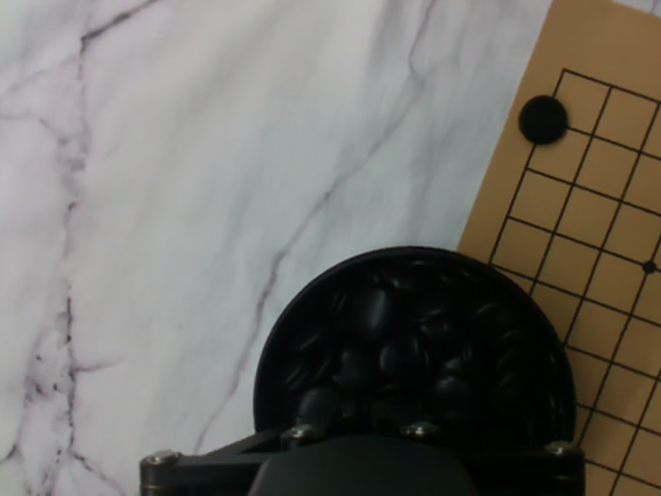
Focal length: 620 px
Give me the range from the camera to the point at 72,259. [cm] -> 30.7 cm
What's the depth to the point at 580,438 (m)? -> 0.282 m
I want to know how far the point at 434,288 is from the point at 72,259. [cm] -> 17.5 cm
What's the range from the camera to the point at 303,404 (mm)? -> 253 mm
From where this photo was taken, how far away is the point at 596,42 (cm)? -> 27.1 cm
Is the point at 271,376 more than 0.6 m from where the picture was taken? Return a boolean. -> false
